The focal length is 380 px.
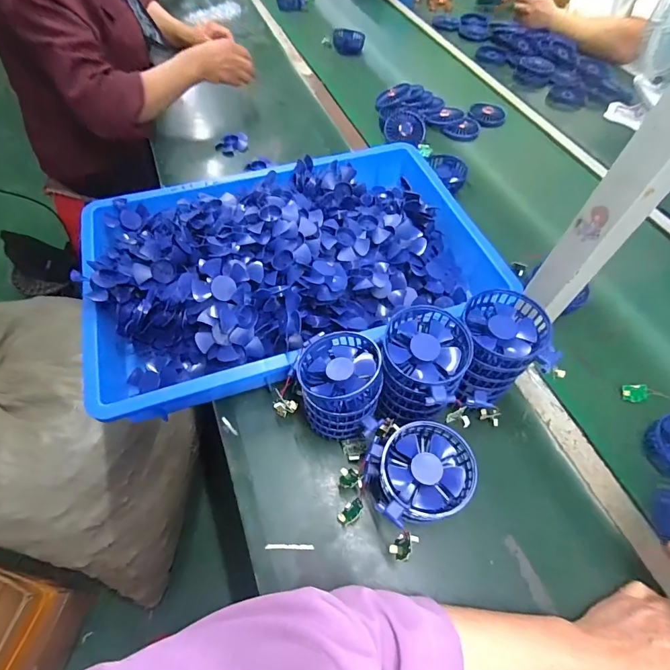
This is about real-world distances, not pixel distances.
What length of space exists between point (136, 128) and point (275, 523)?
0.779m

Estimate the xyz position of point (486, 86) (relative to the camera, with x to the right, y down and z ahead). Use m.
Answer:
(0.362, -0.597, 0.953)

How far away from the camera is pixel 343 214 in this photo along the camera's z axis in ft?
1.885

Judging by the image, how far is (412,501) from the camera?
377 mm

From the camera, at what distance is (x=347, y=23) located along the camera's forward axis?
3.621ft

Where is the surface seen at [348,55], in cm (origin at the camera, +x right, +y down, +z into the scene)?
(3.2, -71.8, 100.6)

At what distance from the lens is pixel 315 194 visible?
0.584 m

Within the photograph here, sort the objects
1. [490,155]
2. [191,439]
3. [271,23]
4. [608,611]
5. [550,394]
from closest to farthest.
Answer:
[608,611] → [550,394] → [490,155] → [191,439] → [271,23]

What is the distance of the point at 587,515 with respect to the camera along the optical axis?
1.425 ft

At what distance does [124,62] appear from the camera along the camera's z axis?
791 millimetres

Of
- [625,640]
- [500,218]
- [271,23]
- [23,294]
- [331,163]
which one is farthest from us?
[23,294]

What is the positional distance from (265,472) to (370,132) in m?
0.772

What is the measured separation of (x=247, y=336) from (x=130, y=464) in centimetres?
57.8

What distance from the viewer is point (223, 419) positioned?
487 millimetres

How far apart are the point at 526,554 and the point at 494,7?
1.408 meters

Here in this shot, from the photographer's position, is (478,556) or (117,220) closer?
(478,556)

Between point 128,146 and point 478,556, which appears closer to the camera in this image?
point 478,556

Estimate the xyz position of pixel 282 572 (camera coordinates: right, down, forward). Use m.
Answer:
(-0.059, 0.264, 0.407)

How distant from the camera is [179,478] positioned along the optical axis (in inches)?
37.46

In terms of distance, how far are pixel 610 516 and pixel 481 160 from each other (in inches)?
27.36

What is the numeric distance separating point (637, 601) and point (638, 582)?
0.026 metres

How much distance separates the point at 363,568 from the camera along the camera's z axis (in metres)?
0.412
